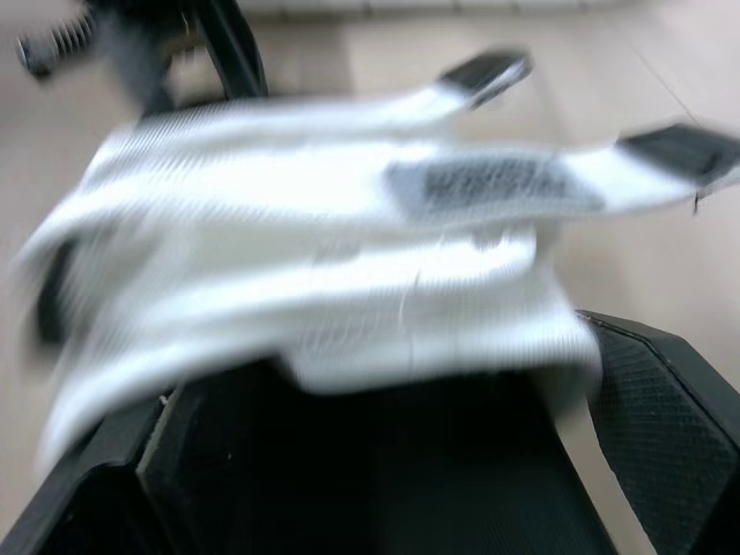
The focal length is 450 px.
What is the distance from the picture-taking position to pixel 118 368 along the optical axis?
0.215 ft

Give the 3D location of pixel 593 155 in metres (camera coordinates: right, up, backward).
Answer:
(0.043, 0.025, -0.087)

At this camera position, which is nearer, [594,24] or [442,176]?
[442,176]

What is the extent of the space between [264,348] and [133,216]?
0.029 meters

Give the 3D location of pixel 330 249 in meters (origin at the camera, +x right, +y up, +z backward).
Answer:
(-0.006, 0.005, -0.073)

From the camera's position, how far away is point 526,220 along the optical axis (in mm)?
75

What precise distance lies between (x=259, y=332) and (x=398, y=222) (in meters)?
0.028

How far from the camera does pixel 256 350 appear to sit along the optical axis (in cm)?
6.9

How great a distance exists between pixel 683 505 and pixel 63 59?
219 millimetres

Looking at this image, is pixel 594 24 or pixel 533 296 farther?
pixel 594 24

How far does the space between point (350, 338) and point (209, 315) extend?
0.022m

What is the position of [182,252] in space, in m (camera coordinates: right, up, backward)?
(-0.029, 0.005, -0.070)

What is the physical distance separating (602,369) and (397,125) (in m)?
0.061

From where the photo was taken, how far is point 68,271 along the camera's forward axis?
0.228ft

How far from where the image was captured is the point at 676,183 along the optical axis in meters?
0.081

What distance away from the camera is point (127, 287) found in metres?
0.070

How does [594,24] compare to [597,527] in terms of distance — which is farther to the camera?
[594,24]

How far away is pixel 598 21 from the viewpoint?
0.806 feet

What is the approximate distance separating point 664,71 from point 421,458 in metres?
0.240

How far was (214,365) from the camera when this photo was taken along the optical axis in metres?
0.067

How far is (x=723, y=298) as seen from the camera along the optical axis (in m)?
0.145
